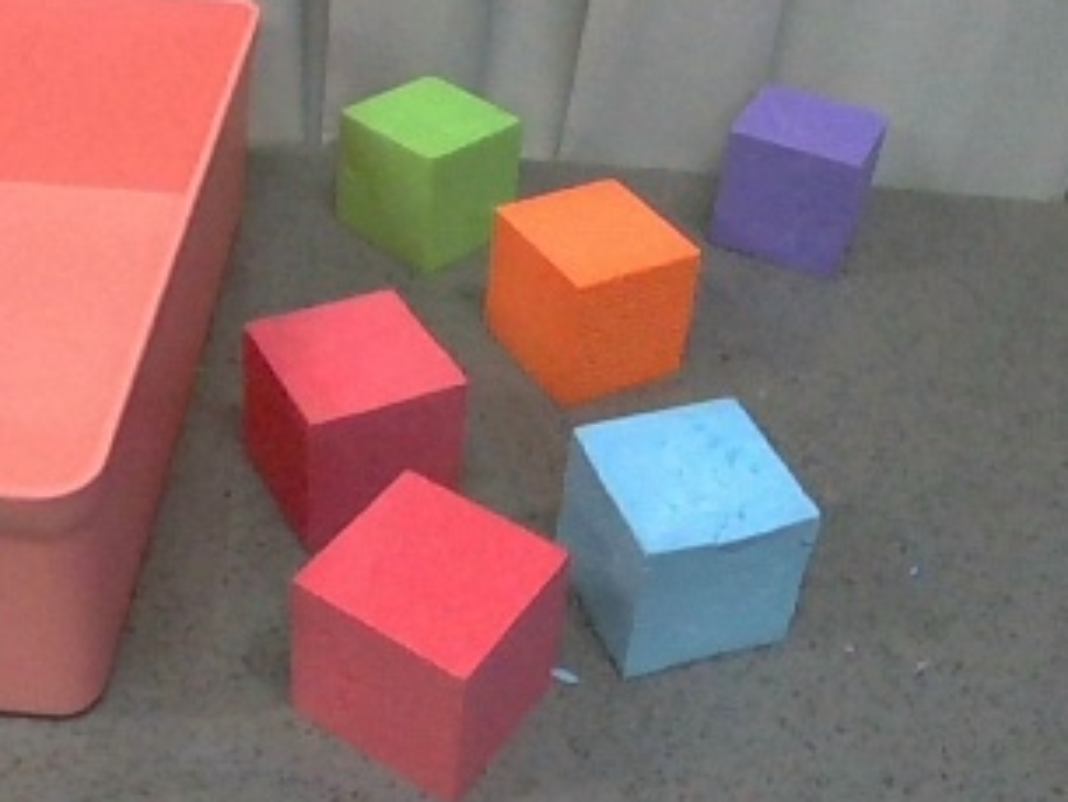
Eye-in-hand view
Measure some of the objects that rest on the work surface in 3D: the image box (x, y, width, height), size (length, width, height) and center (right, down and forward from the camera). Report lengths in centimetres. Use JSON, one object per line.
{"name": "pink cube", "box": [291, 473, 276, 329], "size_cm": [6.4, 5.8, 6.0], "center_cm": [-3.1, 7.4, 42.3]}

